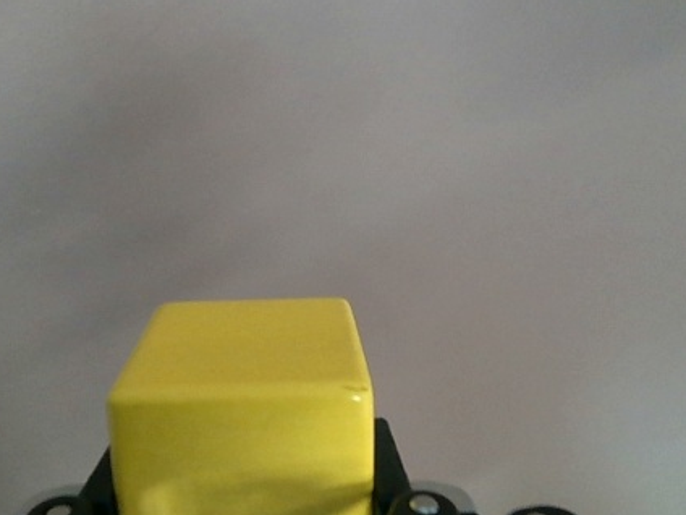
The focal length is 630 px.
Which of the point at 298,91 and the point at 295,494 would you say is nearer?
the point at 295,494

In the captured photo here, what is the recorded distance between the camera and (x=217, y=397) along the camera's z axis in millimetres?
116

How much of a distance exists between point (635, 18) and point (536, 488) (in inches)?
13.49

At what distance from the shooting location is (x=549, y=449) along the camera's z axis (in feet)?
1.589

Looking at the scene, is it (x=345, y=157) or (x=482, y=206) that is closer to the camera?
(x=345, y=157)

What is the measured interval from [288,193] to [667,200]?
238 millimetres

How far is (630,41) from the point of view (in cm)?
35.7

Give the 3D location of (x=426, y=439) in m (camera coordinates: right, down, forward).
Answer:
(0.059, 0.131, 0.465)

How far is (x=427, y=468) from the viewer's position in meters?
0.478

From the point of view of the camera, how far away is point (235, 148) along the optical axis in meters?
0.353

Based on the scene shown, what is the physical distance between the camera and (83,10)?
31.0cm

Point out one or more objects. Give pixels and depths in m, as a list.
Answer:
- block (241, 452): 0.117 m

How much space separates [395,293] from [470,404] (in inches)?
4.25

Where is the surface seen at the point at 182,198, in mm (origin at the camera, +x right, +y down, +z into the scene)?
(-95, -35, 362)

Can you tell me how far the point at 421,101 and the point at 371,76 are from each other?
0.033 meters

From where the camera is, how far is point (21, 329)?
1.262ft

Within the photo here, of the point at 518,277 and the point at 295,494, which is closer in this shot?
the point at 295,494

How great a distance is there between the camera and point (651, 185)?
0.398m
